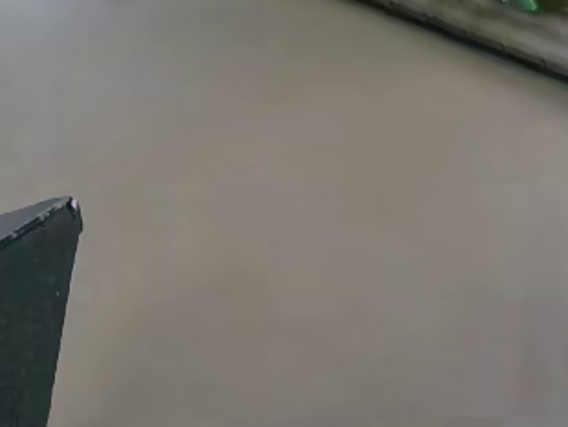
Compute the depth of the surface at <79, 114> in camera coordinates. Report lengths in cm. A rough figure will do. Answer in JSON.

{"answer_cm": 18}

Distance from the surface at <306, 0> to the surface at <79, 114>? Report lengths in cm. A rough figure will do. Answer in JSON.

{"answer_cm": 8}

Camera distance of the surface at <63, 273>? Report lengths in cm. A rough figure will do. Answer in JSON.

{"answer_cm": 10}

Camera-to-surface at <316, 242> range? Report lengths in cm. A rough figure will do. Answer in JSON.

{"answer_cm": 15}

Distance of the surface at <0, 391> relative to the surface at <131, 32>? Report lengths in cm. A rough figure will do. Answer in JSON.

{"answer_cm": 16}

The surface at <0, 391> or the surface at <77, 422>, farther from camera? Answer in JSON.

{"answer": "surface at <77, 422>"}

